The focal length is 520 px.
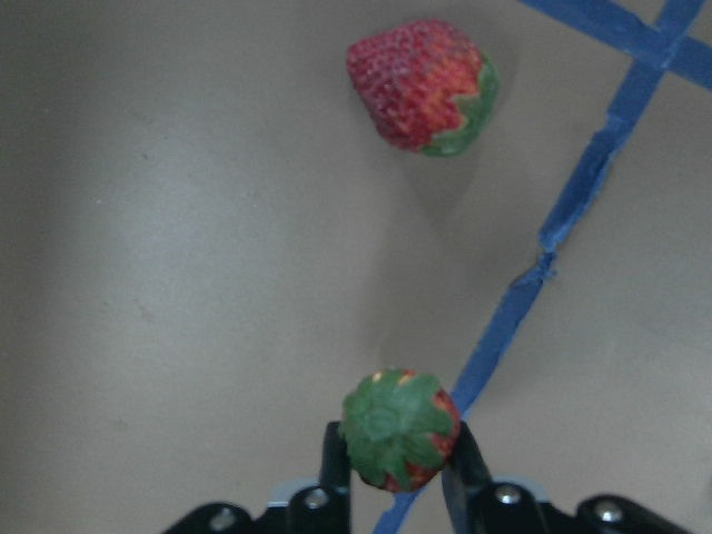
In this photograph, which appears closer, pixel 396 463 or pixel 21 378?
pixel 396 463

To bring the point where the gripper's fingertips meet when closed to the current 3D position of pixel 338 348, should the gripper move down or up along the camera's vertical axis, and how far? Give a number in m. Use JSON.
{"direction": "up", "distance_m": 0.031}

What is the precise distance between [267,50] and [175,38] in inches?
1.00

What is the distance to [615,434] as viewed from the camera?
18.2cm

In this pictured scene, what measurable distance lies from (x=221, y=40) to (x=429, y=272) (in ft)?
0.29

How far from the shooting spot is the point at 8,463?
0.19 m

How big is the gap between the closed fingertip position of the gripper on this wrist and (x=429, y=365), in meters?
0.03

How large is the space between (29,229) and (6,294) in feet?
0.08

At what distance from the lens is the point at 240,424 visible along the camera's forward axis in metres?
0.18

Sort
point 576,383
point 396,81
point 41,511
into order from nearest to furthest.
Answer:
point 396,81 < point 576,383 < point 41,511

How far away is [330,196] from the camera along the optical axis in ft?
0.51

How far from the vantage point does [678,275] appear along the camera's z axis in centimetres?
16.2

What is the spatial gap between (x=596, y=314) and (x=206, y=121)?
0.13 m

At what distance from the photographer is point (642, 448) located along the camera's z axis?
0.18m

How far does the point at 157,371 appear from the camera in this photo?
0.17m

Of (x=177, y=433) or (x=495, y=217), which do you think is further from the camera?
(x=177, y=433)

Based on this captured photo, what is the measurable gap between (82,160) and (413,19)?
10.3 centimetres

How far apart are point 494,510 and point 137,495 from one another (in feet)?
0.47

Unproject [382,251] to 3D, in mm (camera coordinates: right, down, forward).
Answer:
(8, -5, 160)

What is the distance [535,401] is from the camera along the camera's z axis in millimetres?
177

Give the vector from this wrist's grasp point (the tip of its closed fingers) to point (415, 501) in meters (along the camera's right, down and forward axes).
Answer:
(0.009, 0.029, 0.032)

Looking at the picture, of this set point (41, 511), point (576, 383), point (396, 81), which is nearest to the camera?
point (396, 81)

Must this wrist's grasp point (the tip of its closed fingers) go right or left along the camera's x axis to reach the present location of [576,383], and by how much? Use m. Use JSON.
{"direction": "right", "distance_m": 0.062}

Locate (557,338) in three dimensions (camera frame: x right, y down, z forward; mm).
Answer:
(66, 23, 169)

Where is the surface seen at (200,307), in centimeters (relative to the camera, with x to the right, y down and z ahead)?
(-5.1, 1.3, 16.7)

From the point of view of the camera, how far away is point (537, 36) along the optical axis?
14.0cm

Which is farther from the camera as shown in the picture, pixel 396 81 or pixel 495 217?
pixel 495 217
